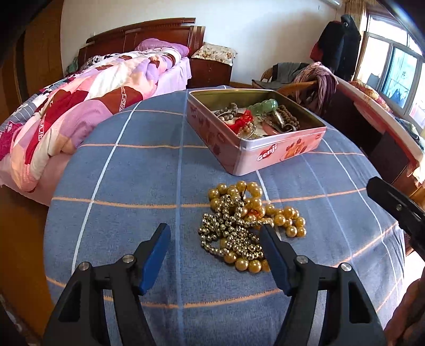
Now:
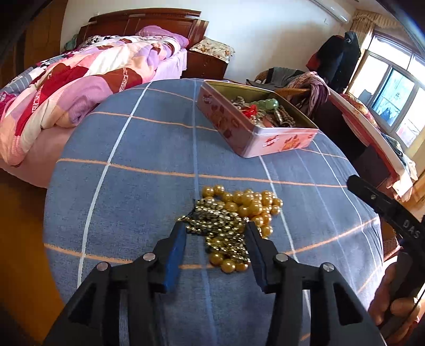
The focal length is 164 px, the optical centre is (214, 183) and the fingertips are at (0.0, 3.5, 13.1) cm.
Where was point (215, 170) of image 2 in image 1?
[200, 197]
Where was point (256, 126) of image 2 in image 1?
[244, 139]
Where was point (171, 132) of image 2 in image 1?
[155, 157]
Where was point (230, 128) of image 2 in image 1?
[218, 144]
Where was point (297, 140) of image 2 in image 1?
[303, 144]
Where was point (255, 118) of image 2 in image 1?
[252, 125]
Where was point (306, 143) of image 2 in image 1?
[315, 144]
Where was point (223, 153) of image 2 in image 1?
[212, 174]
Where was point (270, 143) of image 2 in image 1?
[266, 155]
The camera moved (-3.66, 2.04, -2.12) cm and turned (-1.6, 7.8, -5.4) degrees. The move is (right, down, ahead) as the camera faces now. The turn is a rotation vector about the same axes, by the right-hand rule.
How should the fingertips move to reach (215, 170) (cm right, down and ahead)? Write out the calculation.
In image 1: (200, 197)
Lens distortion: small
Corrected for the turn = (200, 197) rotated by (1.6, -7.8, 5.4) degrees = (176, 190)
Disparity in x = 176 - 215 = -39 px
Pixels from centre = 176 - 214 = -38 px
Depth = (focal length * move right - pixels from centre * move ahead) / disparity = (164 * (-3.66) - (-38) * (-2.12)) / (-39) = (-600.24 - 80.56) / (-39) = -680.8 / (-39) = 17.5 cm
Right of the camera = (x - centre x) * depth / focal length = (215 - 214) * 17.5 / 164 = 0.1 cm
Down from the camera = (y - centre y) * depth / focal length = (170 - 183) * 17.5 / 164 = -1.4 cm
Offset = (right, down, depth) - fingertips = (0.1, -1.4, 17.5) - (0.0, 3.5, 13.1) = (0.1, -4.9, 4.4) cm
Would closing now pinch that exact spot? no
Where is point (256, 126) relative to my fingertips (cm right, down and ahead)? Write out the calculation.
In image 1: (244, 139)
Lens distortion: too large to triangulate
Estimated depth ≈ 17.1 cm
Right of the camera ≈ 4.8 cm
Down from the camera ≈ -6.4 cm
Offset = (right, down, depth) - fingertips = (4.8, -6.4, 17.1) - (0.0, 3.5, 13.1) = (4.8, -9.9, 4.0) cm
Would closing now pinch that exact spot? no
